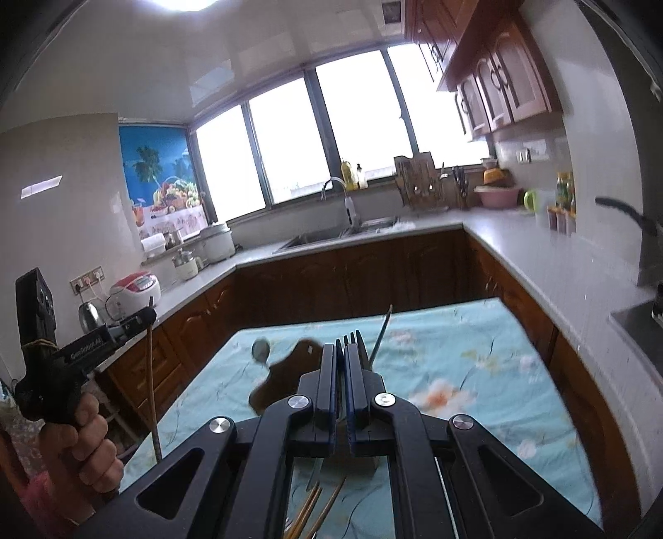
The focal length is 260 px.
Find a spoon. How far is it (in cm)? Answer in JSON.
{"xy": [260, 351], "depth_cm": 32.6}
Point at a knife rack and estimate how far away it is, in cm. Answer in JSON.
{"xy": [417, 180], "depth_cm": 150.3}
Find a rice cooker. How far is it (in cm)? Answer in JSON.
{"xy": [134, 288], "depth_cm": 104.9}
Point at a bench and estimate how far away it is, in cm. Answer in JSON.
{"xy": [476, 373], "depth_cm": 38.6}
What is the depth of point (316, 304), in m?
1.598
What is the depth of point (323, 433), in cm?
6.9
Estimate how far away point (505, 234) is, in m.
0.865
